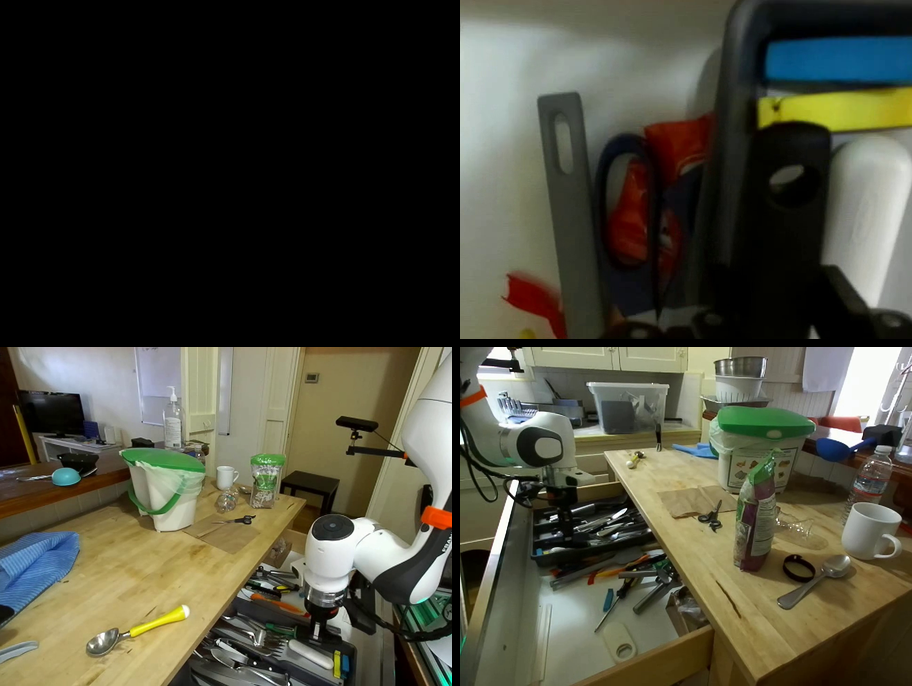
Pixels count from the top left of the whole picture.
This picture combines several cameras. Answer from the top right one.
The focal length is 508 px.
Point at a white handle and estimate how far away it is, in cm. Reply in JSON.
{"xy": [868, 201], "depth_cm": 18.5}
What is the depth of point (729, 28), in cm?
15.1
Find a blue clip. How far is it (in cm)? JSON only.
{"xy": [843, 59], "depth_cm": 16.9}
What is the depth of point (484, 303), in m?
0.26
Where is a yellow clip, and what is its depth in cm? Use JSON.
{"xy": [855, 108], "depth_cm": 18.4}
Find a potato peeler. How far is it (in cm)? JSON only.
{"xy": [782, 230], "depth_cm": 15.2}
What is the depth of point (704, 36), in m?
0.21
